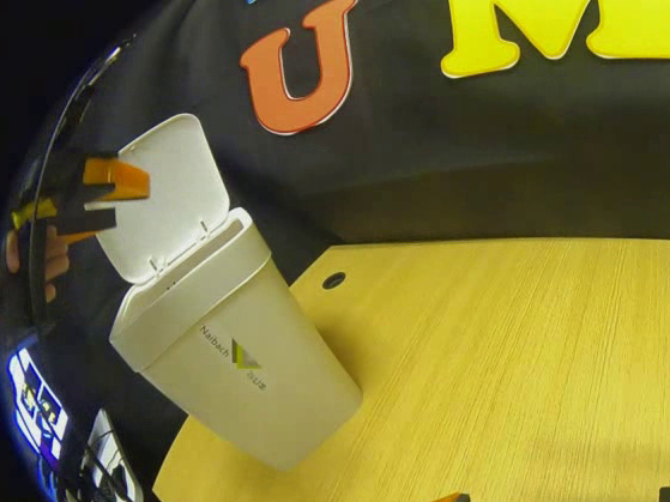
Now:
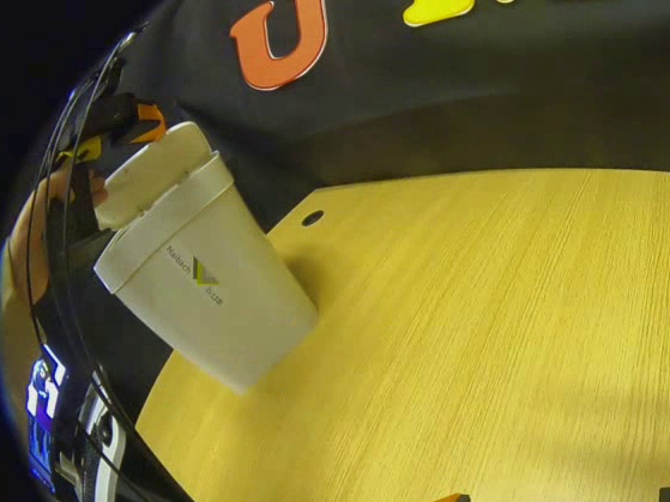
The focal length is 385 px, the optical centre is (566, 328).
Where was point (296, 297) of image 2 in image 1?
[344, 380]
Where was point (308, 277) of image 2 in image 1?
[344, 352]
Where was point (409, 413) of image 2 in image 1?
out of view
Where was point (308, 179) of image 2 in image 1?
[325, 235]
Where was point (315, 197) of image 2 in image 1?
[333, 255]
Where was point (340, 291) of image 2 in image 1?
[383, 368]
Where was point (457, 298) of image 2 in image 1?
[518, 381]
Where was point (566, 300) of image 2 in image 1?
[630, 381]
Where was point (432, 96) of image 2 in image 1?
[465, 158]
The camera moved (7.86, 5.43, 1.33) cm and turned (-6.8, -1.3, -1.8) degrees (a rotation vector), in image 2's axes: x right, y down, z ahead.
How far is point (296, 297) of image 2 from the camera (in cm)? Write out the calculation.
Same point in image 1: (344, 380)
Lens distortion: too large to triangulate
Estimated depth ≈ 39.2 cm
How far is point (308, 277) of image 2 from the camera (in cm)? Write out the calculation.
Same point in image 1: (344, 352)
Lens distortion: too large to triangulate
Estimated depth ≈ 49.7 cm
